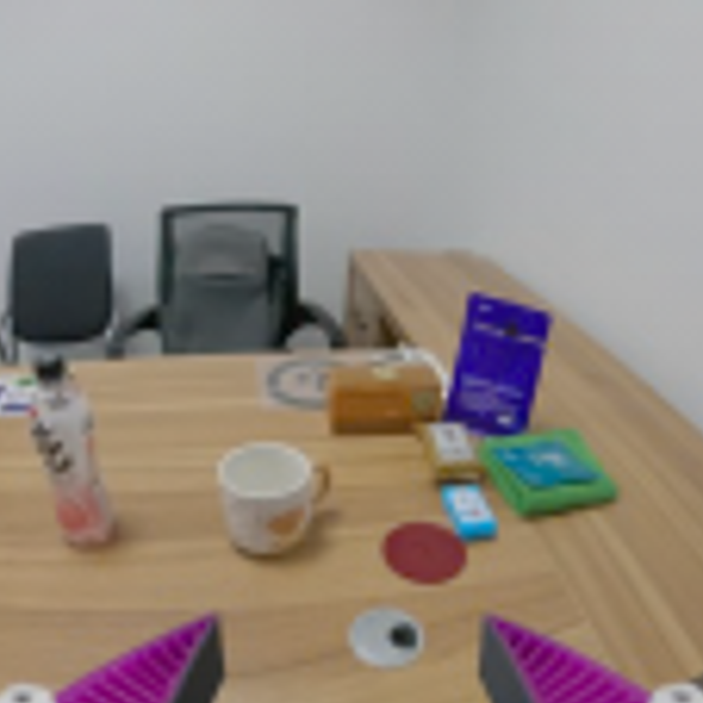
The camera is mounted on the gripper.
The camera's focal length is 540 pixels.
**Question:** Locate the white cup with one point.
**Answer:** (270, 500)

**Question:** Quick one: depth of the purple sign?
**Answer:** 741 mm

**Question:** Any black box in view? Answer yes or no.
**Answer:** no

